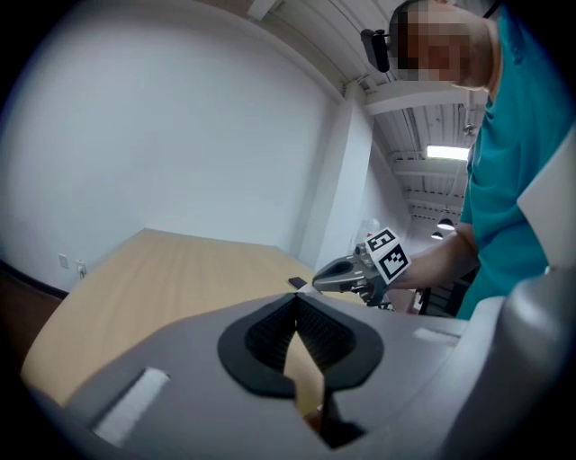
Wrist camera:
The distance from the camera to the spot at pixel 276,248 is four feet.
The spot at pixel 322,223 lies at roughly four feet from the camera.
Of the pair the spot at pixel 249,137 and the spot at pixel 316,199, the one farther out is the spot at pixel 316,199.
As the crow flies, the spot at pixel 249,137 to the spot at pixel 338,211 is three feet.
